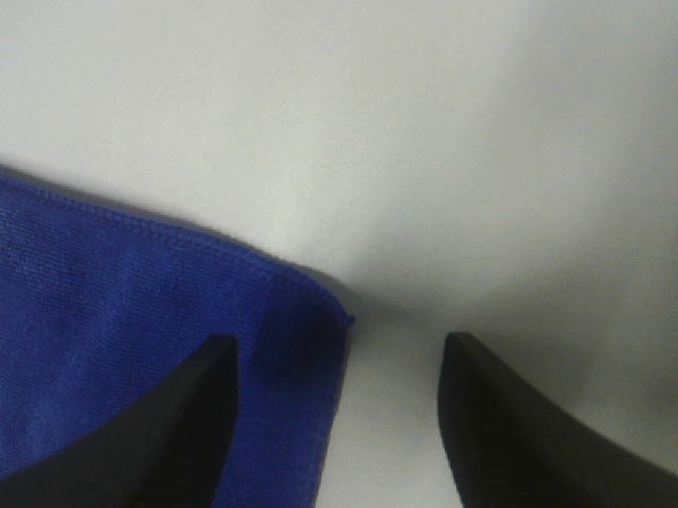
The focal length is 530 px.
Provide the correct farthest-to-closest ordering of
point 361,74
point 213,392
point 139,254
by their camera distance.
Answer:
point 139,254 → point 361,74 → point 213,392

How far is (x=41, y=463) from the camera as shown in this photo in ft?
0.228

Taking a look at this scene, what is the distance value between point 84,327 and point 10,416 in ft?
0.145

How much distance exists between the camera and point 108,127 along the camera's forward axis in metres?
0.146

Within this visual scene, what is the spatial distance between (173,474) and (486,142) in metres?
0.091

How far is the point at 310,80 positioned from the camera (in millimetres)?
128

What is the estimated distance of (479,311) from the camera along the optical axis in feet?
0.418

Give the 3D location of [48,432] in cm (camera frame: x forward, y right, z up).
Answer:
(16.6, -9.0, -6.1)

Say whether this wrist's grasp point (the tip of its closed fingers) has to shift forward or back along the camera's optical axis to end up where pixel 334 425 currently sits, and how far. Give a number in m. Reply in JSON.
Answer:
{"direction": "forward", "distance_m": 0.023}

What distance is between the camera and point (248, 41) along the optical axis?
0.131 meters

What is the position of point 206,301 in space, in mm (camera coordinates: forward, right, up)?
(144, -36, -18)

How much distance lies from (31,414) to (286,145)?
0.119 meters

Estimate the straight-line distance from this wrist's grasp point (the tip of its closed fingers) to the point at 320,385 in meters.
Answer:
0.021

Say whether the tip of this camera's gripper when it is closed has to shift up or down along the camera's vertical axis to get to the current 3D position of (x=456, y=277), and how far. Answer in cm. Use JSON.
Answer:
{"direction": "up", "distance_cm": 2.1}

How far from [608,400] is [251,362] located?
0.288ft

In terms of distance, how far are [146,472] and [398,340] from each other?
7.8 cm

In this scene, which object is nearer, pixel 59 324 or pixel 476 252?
pixel 476 252

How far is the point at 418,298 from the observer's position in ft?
0.429

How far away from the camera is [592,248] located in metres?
0.118

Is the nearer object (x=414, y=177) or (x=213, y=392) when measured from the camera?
(x=213, y=392)

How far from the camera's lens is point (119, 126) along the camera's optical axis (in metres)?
0.145

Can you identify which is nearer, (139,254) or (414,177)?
(414,177)

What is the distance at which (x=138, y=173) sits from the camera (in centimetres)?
14.6

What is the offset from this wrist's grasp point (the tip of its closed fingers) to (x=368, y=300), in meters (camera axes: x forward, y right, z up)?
(0.014, 0.007, 0.015)

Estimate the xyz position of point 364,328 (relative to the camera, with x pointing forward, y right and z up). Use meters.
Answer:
(0.136, 0.007, -0.024)

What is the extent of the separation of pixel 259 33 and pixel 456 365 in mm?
90

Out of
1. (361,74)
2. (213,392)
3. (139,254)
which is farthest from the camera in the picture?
(139,254)
